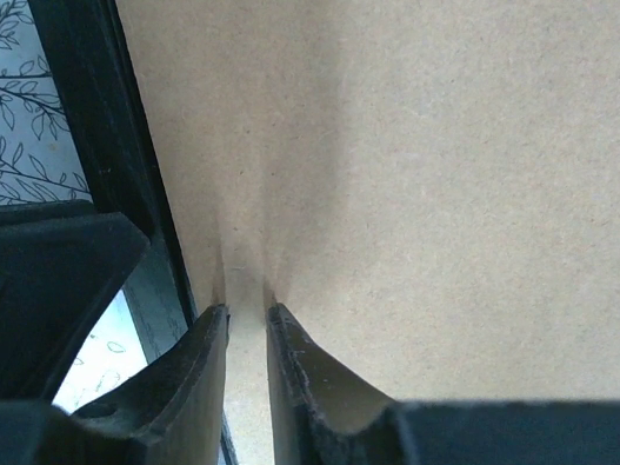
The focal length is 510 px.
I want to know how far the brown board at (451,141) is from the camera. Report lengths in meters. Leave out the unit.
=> 0.137
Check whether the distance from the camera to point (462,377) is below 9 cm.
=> No.
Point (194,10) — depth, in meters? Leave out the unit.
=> 0.115
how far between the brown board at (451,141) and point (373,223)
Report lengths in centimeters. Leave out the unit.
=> 2.9
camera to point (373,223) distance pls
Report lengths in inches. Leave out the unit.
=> 5.7
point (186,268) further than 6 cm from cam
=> Yes.
